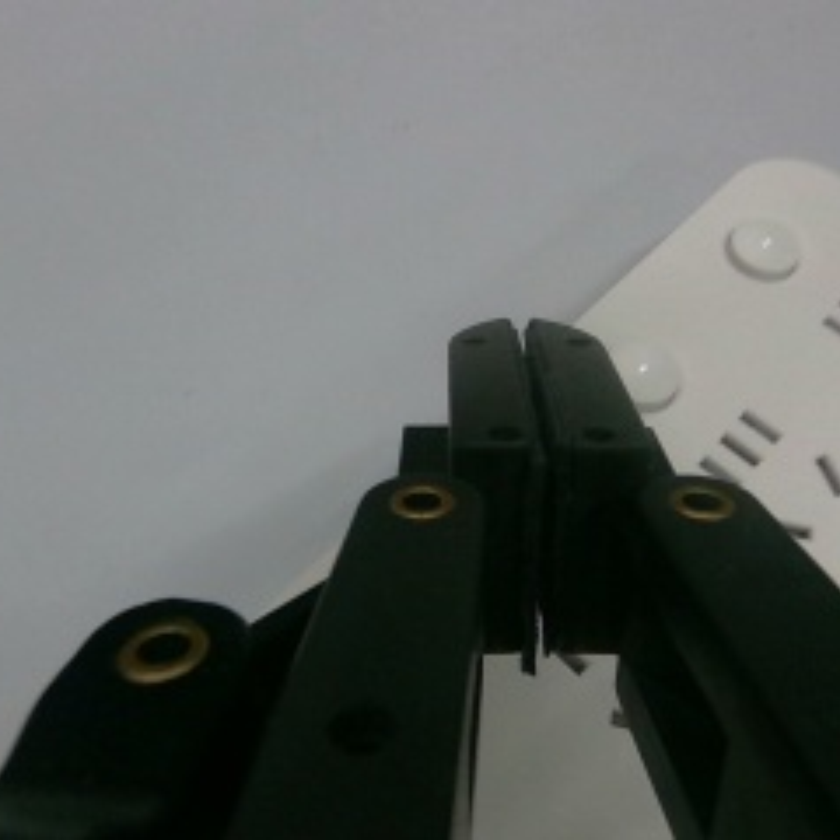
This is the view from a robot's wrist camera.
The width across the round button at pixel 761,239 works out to 0.014 m.
